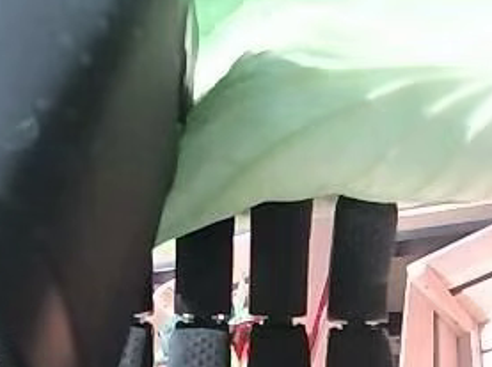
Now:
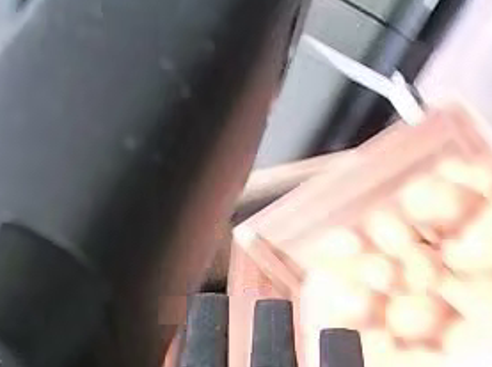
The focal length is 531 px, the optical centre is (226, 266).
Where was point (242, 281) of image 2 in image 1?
[418, 323]
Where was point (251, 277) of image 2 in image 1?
[427, 319]
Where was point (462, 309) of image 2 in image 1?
out of view
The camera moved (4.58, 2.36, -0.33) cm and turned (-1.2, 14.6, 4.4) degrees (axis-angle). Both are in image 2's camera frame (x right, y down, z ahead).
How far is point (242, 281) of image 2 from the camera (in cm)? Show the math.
Match in image 1: (418, 323)
Lens distortion: small
Without the rotation = (418, 323) rotated by (1.2, -14.6, -4.4) degrees = (278, 300)
Shift in x = 278 − 242 = 36 px
Pixels from centre = 278 − 226 = 52 px
Depth = (focal length × move right − pixels from centre × move ahead) ÷ shift = (531 × 4.58 − 52 × (-0.33)) ÷ 36 = (2431.98 − (-17.16)) ÷ 36 = 2449.14 ÷ 36 = 68.0 cm
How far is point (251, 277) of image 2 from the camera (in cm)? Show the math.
Match in image 1: (427, 319)
Lens distortion: small
Without the rotation = (427, 319) rotated by (1.2, -14.6, -4.4) degrees = (286, 295)
Shift in x = 286 − 251 = 35 px
Pixels from centre = 286 − 226 = 60 px
Depth = (focal length × move right − pixels from centre × move ahead) ÷ shift = (531 × 4.58 − 60 × (-0.33)) ÷ 35 = (2431.98 − (-19.8)) ÷ 35 = 2451.78 ÷ 35 = 70.1 cm
